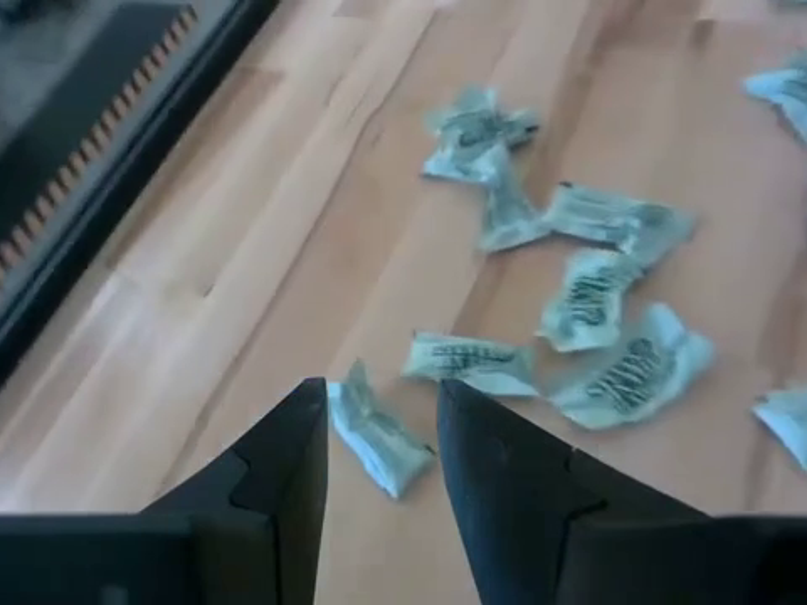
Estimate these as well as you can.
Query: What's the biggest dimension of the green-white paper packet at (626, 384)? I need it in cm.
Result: approx. 5.3 centimeters
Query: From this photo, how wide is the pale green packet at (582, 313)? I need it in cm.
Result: approx. 2.5 centimeters
